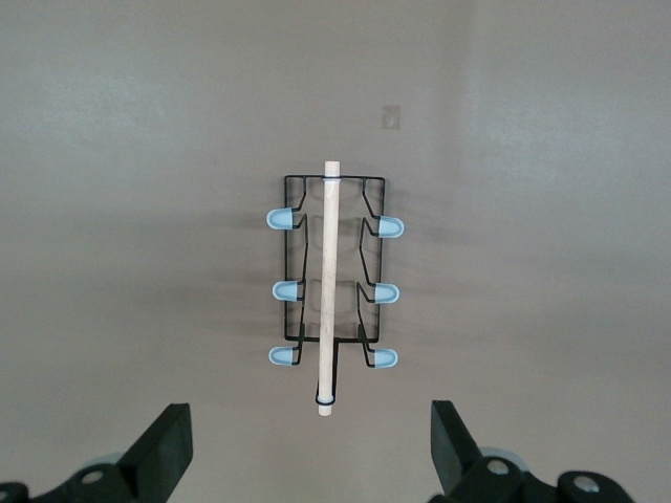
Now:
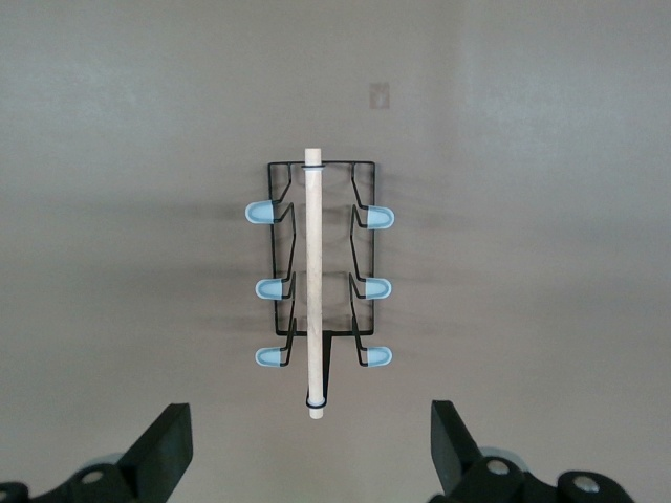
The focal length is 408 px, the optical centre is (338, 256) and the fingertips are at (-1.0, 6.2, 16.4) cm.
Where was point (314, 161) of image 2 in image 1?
[333, 173]
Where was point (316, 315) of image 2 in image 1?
[328, 316]
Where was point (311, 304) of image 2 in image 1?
[324, 304]
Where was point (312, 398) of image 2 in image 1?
[322, 396]
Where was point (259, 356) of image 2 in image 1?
[272, 355]
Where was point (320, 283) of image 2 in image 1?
[334, 285]
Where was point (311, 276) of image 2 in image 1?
[326, 278]
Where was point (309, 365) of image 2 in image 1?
[320, 363]
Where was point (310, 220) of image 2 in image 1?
[327, 226]
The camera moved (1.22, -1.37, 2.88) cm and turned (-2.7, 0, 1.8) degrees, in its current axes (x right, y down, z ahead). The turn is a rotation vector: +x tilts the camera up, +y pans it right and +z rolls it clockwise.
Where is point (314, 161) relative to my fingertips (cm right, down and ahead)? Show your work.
Same point in image 1: (333, 173)
Lens distortion: small
Corrected for the turn = (333, 173) rotated by (2.7, 0, -1.8) degrees = (330, 153)
Disparity in x = 330 - 314 = 16 px
Pixels from centre = 330 - 338 = -8 px
Depth = (focal length × move right - pixels from centre × move ahead) / disparity = (408 × 1.22 - (-8) × 2.88) / 16 = (497.76 - (-23.04)) / 16 = 520.8 / 16 = 32.5 cm
Right of the camera = (x - centre x) × depth / focal length = (314 - 338) × 32.5 / 408 = -1.9 cm
Down from the camera = (y - centre y) × depth / focal length = (161 - 256) × 32.5 / 408 = -7.6 cm
From the fingertips = (right, down, depth) - fingertips = (-1.9, -7.6, 32.5) - (-1.0, 6.2, 16.4) = (-0.9, -13.8, 16.1) cm
Would the fingertips close on that exact spot? no
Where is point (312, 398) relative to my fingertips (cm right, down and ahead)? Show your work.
Same point in image 1: (322, 396)
Lens distortion: small
Corrected for the turn = (322, 396) rotated by (2.7, 0, -1.8) degrees = (326, 375)
Disparity in y = 375 - 398 = -23 px
Pixels from centre = 375 - 256 = 119 px
Depth = (focal length × move down - pixels from centre × move ahead) / disparity = (408 × (-1.37) - 119 × 2.88) / (-23) = (-558.96 - 342.72) / (-23) = -901.68 / (-23) = 39.2 cm
Right of the camera ≈ -2.5 cm
Down from the camera ≈ 13.8 cm
From the fingertips = (right, down, depth) - fingertips = (-2.5, 13.8, 39.2) - (-1.0, 6.2, 16.4) = (-1.5, 7.6, 22.8) cm
Would the fingertips close on that exact spot? no
